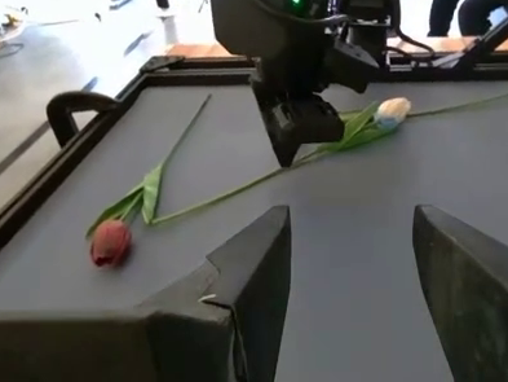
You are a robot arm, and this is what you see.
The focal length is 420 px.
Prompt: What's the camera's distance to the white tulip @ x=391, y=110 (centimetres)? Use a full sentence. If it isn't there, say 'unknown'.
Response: The range from the camera to the white tulip @ x=391, y=110 is 52.8 cm.

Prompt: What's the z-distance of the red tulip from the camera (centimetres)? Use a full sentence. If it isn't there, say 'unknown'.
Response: The red tulip sits 37.9 cm from the camera.

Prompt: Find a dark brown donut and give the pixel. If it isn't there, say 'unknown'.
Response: unknown

